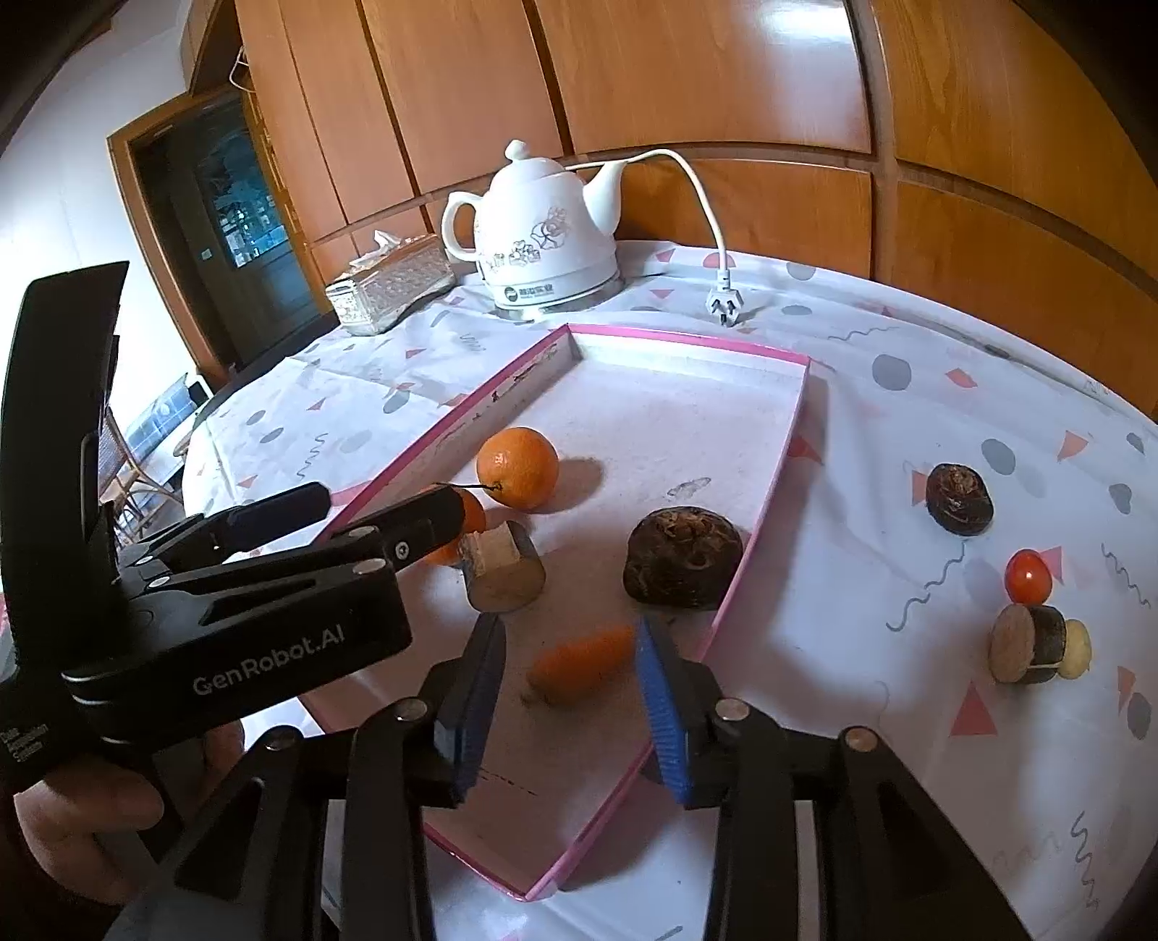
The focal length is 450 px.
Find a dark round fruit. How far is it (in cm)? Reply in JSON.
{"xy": [685, 554], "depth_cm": 15.9}
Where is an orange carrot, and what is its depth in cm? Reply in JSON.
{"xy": [564, 674], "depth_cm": 14.6}
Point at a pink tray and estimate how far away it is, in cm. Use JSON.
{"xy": [653, 420], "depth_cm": 26.2}
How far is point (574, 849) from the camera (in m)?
0.093
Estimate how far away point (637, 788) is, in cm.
12.7
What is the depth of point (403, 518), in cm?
13.7
